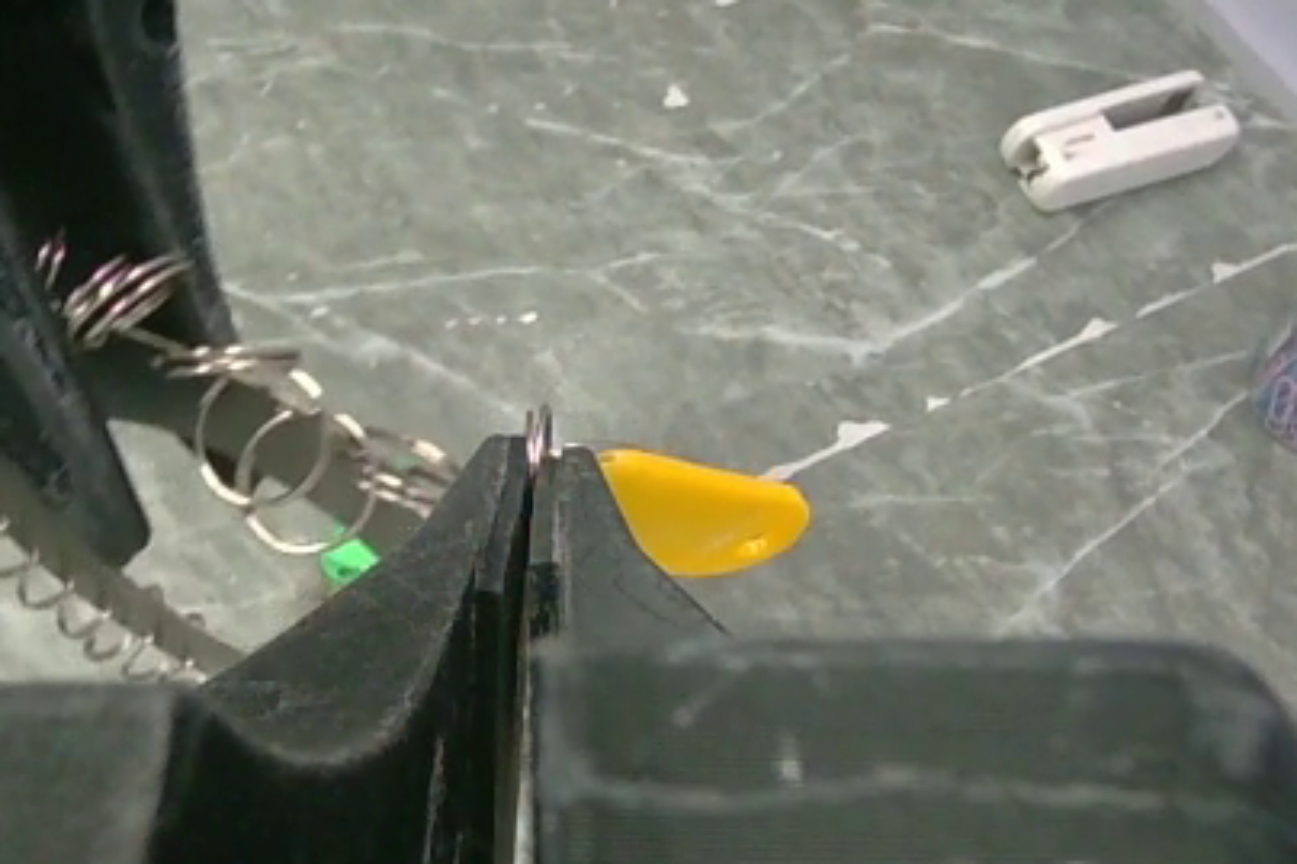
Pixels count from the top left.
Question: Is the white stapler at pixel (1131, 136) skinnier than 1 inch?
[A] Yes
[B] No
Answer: [B]

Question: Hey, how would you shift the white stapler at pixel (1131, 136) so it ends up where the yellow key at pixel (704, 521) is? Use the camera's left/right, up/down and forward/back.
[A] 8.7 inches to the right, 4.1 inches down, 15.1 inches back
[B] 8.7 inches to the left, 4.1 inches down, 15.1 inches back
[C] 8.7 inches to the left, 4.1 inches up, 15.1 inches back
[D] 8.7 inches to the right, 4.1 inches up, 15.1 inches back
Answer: [B]

